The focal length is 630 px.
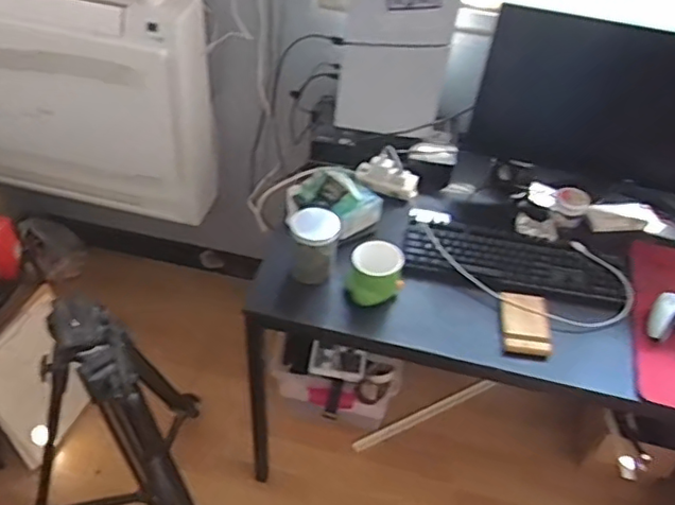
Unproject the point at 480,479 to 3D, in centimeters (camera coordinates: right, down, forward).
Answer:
(40.2, 63.8, 178.5)

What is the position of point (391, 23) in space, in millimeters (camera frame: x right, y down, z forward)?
(106, -454, 1260)

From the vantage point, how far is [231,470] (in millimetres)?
1718

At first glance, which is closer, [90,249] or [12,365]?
[12,365]

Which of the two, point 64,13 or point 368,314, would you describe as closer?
point 368,314

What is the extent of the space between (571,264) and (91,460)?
4.405 feet

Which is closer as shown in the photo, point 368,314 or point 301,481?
point 368,314

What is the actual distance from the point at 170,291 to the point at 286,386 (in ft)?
2.183

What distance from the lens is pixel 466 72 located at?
1.373 m

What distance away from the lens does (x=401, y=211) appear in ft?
4.413

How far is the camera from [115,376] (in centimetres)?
109.2

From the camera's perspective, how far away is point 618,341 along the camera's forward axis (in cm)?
118.4

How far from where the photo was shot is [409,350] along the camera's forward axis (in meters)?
1.136

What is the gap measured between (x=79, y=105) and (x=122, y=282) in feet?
2.482

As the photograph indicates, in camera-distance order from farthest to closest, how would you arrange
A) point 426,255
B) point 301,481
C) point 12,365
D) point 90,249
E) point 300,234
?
1. point 90,249
2. point 301,481
3. point 12,365
4. point 426,255
5. point 300,234

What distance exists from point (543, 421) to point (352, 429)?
541 millimetres

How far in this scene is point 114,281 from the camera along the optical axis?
2129mm

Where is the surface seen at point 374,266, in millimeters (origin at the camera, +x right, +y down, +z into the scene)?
(66, 26, 1141)

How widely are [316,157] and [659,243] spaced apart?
78.3 cm

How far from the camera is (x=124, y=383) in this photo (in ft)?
3.583

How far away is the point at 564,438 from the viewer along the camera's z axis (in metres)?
1.790

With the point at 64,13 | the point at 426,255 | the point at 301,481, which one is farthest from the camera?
the point at 301,481

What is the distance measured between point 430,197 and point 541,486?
0.947 metres
